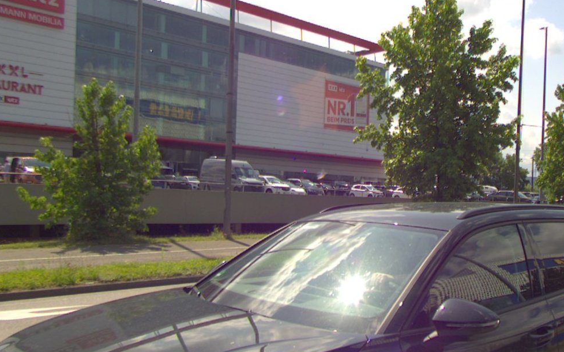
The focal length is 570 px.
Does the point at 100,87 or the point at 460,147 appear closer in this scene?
the point at 100,87

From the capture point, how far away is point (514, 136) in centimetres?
2477

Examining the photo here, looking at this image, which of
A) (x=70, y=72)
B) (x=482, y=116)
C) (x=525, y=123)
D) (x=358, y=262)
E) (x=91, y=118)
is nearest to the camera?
(x=358, y=262)

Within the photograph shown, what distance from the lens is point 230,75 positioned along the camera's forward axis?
1707 centimetres

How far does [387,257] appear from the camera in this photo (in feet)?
12.6

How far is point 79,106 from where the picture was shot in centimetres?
1591

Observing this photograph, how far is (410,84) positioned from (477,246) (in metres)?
22.0

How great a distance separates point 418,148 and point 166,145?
57382 mm

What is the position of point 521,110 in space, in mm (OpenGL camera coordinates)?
(11559, 3026, -27086)

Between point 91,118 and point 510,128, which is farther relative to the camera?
point 510,128

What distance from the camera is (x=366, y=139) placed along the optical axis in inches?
1023

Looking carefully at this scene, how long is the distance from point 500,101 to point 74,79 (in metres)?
60.2

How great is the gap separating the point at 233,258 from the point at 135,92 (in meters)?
19.1

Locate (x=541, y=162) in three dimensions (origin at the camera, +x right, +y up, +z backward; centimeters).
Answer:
(1621, 77, -3489)

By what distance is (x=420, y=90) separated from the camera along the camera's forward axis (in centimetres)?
2500

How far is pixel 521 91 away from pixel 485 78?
3771 millimetres

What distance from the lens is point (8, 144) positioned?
6768cm

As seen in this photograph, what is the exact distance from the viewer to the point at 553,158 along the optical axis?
3461 centimetres

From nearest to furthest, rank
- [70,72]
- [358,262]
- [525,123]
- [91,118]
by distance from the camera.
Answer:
[358,262] < [91,118] < [525,123] < [70,72]

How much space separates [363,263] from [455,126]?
21545mm

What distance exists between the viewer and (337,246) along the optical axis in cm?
304

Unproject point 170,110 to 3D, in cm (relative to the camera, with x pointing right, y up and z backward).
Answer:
(-1524, 865, -8056)

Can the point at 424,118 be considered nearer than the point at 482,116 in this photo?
No
